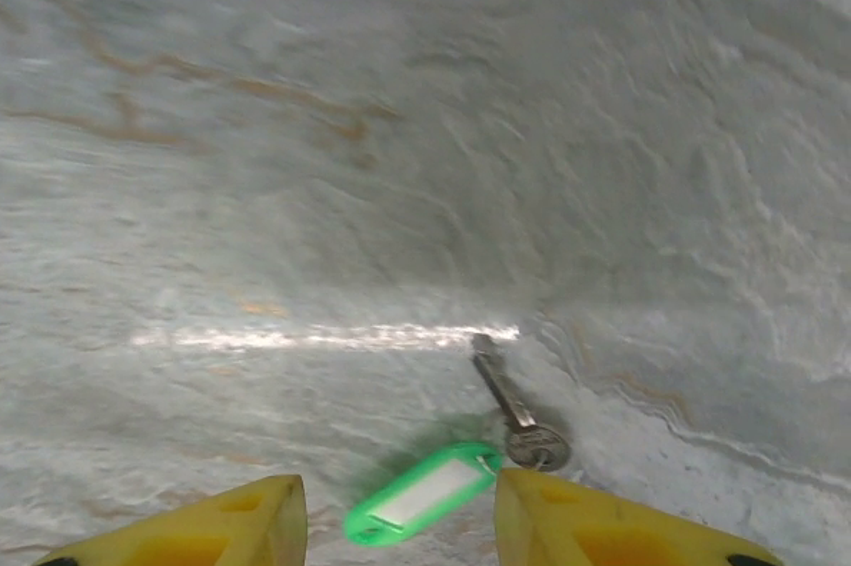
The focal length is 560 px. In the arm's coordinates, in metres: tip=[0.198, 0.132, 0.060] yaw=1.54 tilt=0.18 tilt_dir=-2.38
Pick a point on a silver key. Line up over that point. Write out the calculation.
Silver key: at (538, 448)
Where the gripper would land: (423, 370)
Offset right in the picture: about 0.029 m
Offset up in the picture: about -0.019 m
Picture right, in the arm's axes = (cos(yaw), sin(yaw)) = (cos(1.54), sin(1.54)) = (0.031, 1.000)
Picture up, in the arm's axes = (-sin(yaw), cos(yaw)) = (-1.000, 0.031)
Move = offset right * picture right + offset up * picture up = 0.029 * (0.031, 1.000) + (-0.019) * (-1.000, 0.031) = (0.020, 0.028) m
New position = tip + move = (0.198, 0.132) + (0.020, 0.028) = (0.218, 0.160) m
Length of the move = sqrt(0.020^2 + 0.028^2) = 0.034 m
Lined up before moving (within 0.02 m)? 0.034 >= 0.02, so no
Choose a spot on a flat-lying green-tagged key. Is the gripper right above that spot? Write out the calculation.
Flat-lying green-tagged key: at (458, 472)
Where the gripper would land: (423, 370)
Offset right in the picture: about 0.009 m
Offset up in the picture: about -0.026 m
Picture right, in the arm's axes = (cos(yaw), sin(yaw)) = (cos(1.54), sin(1.54)) = (0.031, 1.000)
Picture up, in the arm's axes = (-sin(yaw), cos(yaw)) = (-1.000, 0.031)
Move = offset right * picture right + offset up * picture up = 0.009 * (0.031, 1.000) + (-0.026) * (-1.000, 0.031) = (0.026, 0.008) m
New position = tip + move = (0.198, 0.132) + (0.026, 0.008) = (0.224, 0.140) m
Length of the move = sqrt(0.026^2 + 0.008^2) = 0.027 m
Lined up (within 0.02 m)? 0.027 >= 0.02, so no
